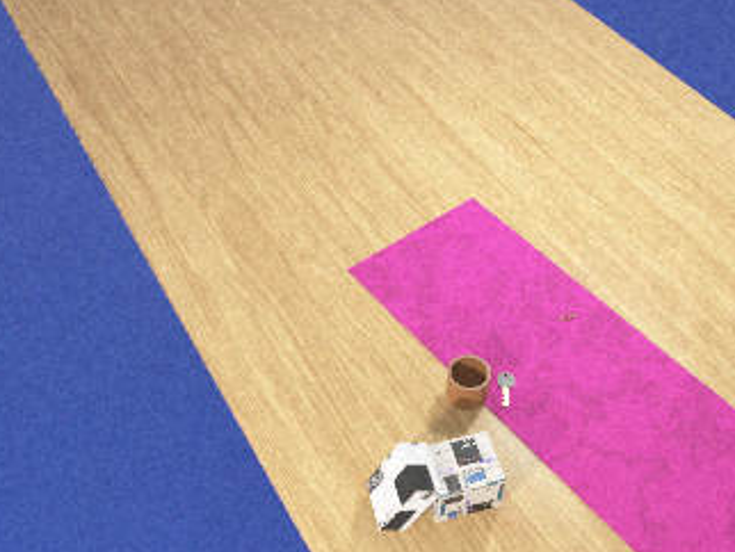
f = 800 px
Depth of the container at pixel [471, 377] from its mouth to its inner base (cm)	3.4cm
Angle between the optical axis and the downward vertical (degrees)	42 deg
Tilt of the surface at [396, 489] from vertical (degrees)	29 deg
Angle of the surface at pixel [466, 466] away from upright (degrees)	90 deg
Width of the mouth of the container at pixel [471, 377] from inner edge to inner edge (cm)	3.9cm
